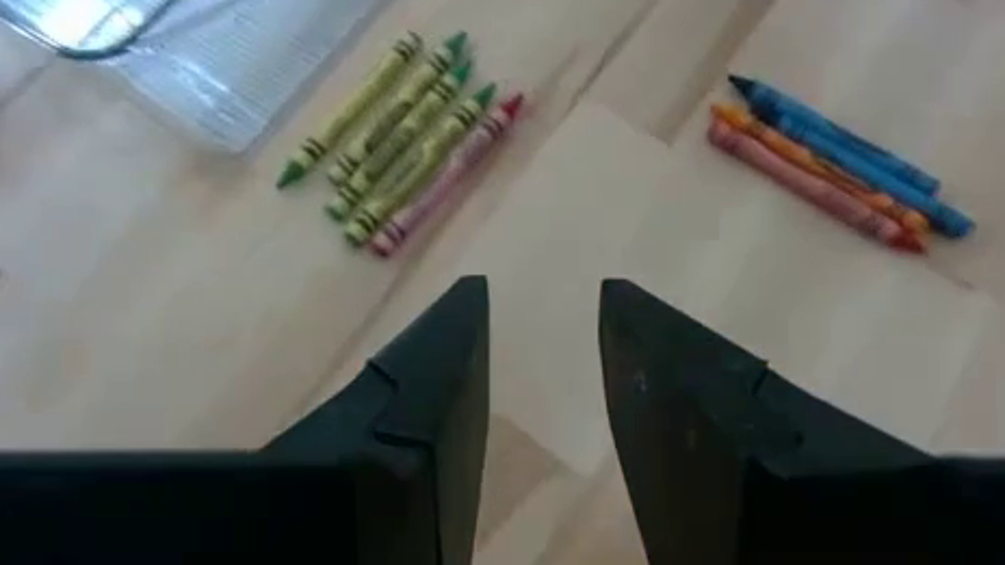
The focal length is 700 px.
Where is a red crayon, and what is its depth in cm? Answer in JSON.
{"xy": [728, 137], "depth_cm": 28.7}
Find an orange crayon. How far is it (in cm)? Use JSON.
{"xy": [787, 148], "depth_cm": 28.2}
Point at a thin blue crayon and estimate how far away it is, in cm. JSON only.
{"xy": [949, 221], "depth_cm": 26.4}
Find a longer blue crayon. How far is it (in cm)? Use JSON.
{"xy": [772, 104], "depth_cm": 29.0}
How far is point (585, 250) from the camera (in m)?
0.277
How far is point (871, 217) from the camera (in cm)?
26.7
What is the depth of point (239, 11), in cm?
34.0
